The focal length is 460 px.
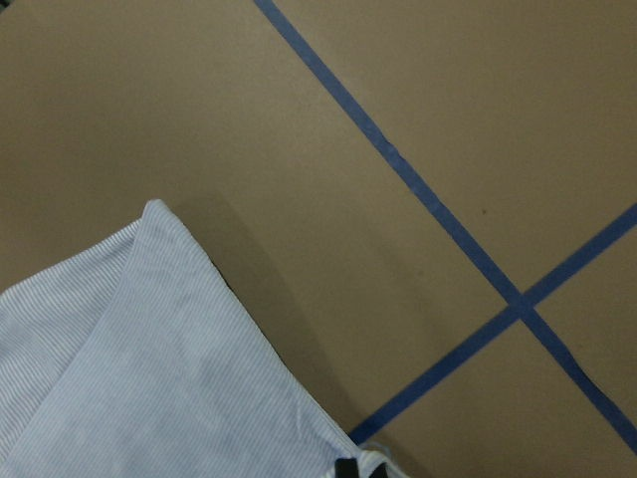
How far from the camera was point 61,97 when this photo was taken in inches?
13.36

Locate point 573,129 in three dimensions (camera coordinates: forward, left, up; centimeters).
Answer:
(28.8, -15.9, 6.7)

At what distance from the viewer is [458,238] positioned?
28.8cm

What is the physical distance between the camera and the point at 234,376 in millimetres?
285

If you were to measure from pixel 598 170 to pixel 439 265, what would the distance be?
113mm

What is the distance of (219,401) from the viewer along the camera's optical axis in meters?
0.288

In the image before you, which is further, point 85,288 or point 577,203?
point 85,288

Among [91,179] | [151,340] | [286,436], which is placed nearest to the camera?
[286,436]

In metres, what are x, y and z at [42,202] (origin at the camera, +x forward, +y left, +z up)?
(0.330, 0.199, 0.025)

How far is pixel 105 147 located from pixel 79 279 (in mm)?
94

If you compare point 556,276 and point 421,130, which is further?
point 421,130

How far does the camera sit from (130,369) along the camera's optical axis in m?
0.301

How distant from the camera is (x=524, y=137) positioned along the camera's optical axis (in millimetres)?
291

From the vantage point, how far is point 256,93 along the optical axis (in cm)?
31.9

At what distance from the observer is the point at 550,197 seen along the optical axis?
284mm

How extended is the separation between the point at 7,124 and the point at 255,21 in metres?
0.201

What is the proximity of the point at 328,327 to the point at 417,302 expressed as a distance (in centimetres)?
5.8

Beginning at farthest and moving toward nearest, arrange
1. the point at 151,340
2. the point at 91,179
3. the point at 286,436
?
the point at 91,179 → the point at 151,340 → the point at 286,436

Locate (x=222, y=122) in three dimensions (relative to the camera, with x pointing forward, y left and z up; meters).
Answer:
(0.318, 0.067, 0.079)

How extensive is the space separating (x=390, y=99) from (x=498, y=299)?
0.146 metres

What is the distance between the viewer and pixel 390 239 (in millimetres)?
294

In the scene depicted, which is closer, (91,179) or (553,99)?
(553,99)

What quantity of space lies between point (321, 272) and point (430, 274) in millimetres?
68
